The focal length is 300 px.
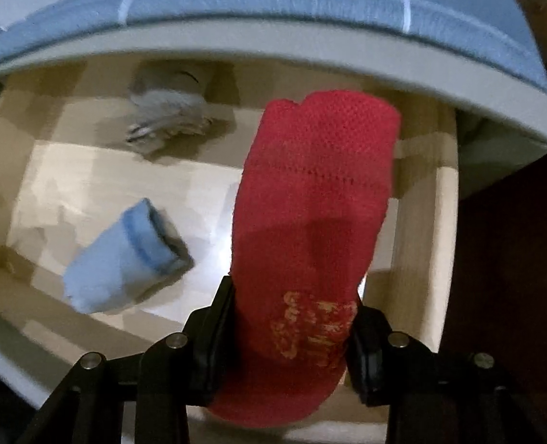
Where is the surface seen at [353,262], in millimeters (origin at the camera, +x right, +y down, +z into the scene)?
(21, 11, 75)

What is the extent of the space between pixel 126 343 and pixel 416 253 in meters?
0.215

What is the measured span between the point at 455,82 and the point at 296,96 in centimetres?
16.8

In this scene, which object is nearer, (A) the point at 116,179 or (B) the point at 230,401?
(B) the point at 230,401

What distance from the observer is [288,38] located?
102 mm

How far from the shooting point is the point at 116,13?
10.4 centimetres

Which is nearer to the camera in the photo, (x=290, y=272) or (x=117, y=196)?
(x=290, y=272)

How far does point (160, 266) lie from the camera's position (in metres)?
0.187

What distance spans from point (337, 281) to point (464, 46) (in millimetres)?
116

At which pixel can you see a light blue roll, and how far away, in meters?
[127, 262], 0.178 meters

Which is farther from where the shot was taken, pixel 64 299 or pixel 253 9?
pixel 64 299

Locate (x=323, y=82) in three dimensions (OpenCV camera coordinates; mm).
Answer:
(45, -128, 248)

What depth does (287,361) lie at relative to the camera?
0.082 m

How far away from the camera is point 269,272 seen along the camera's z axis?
8.1 centimetres

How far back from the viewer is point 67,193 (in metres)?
0.240

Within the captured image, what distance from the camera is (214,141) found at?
24.1cm

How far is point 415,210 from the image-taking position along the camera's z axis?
0.187 meters

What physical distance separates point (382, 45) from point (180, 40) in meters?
0.085

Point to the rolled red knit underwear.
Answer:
[313,229]
